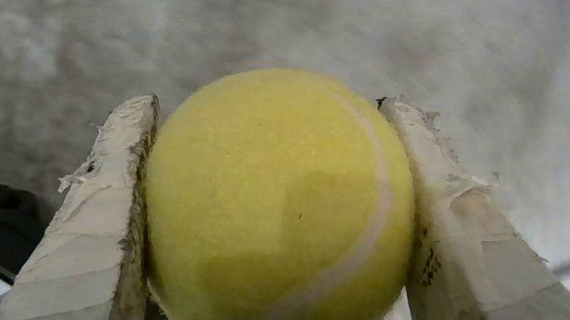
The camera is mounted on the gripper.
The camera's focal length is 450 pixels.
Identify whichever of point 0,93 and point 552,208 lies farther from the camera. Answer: point 552,208
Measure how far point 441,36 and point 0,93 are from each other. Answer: 51.3 cm
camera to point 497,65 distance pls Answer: 53.1 cm
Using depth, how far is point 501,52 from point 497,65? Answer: 1.4 cm
